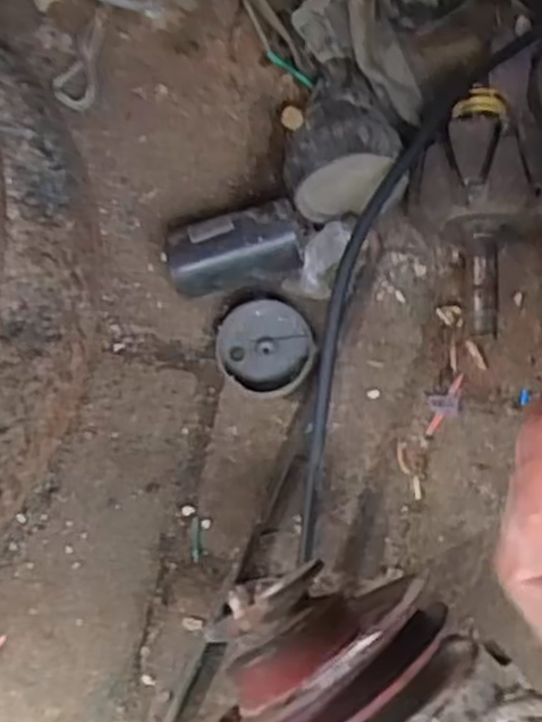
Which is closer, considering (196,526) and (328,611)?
(328,611)

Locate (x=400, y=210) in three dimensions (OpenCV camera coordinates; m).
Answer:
(0.077, -0.090, 0.490)

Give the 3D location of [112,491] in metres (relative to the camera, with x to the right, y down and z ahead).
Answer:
(-0.088, 0.072, 0.489)

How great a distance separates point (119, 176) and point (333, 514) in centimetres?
24.0

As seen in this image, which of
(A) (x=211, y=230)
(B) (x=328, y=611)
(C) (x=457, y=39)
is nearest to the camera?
(B) (x=328, y=611)

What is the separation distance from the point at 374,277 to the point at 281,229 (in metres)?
0.067

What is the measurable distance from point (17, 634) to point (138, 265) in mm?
213

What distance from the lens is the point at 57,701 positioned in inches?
18.71

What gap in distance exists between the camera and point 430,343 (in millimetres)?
490

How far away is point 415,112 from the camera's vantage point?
47.6cm

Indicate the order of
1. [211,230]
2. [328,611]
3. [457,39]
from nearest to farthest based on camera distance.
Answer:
[328,611], [211,230], [457,39]

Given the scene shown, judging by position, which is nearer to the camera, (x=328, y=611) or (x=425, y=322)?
(x=328, y=611)

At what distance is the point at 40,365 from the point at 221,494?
0.125m

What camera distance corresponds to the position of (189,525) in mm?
487

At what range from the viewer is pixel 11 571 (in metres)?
0.486

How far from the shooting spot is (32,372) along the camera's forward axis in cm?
42.8

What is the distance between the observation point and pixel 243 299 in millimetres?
499

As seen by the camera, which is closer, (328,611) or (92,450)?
(328,611)

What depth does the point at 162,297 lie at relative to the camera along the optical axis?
1.648ft

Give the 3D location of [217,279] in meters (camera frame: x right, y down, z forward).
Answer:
(-0.030, -0.046, 0.471)

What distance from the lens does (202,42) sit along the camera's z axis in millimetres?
514

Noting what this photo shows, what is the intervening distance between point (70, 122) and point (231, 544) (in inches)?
10.75

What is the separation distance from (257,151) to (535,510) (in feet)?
1.008
